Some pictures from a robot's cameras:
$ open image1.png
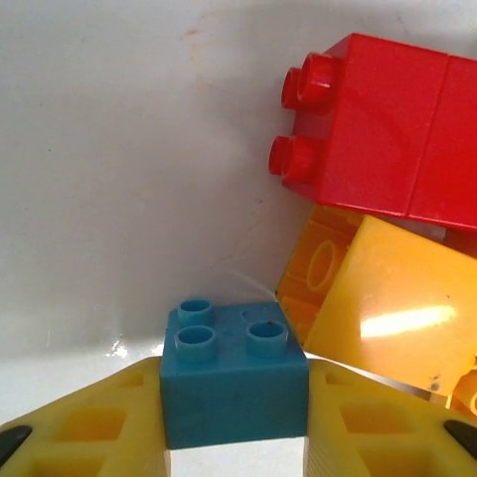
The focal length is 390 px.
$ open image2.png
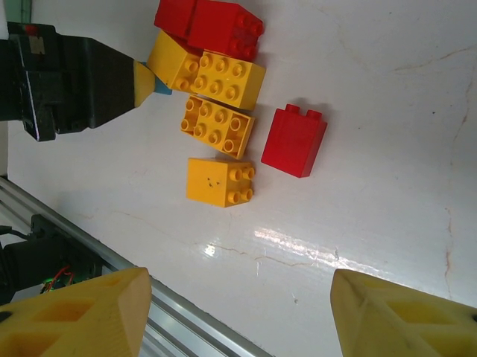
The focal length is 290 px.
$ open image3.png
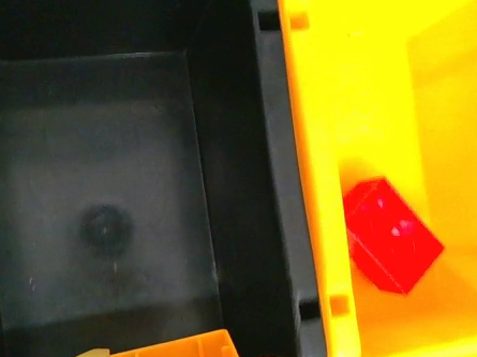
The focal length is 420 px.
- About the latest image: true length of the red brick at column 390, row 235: 2.1 in
